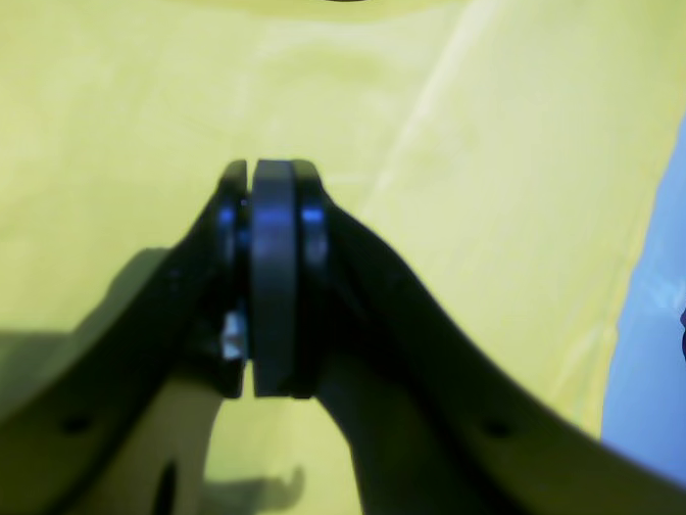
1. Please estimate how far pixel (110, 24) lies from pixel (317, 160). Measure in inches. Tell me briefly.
3.7 in
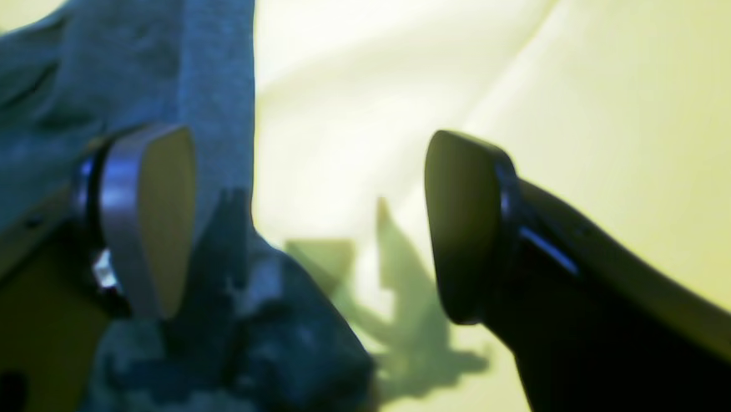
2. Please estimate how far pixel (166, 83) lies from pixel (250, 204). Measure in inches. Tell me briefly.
2.8 in
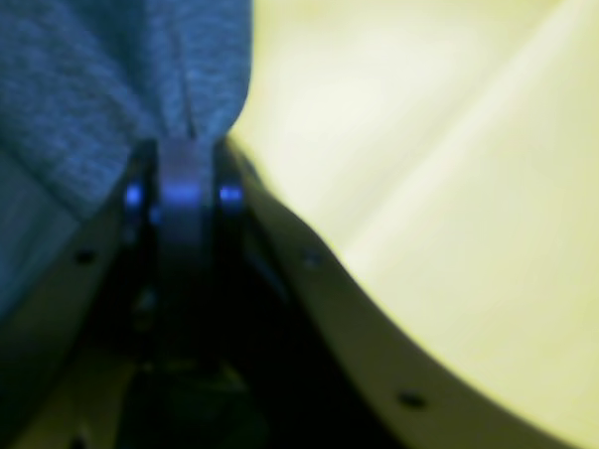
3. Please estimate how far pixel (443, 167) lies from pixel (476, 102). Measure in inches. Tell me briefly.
1.1 in
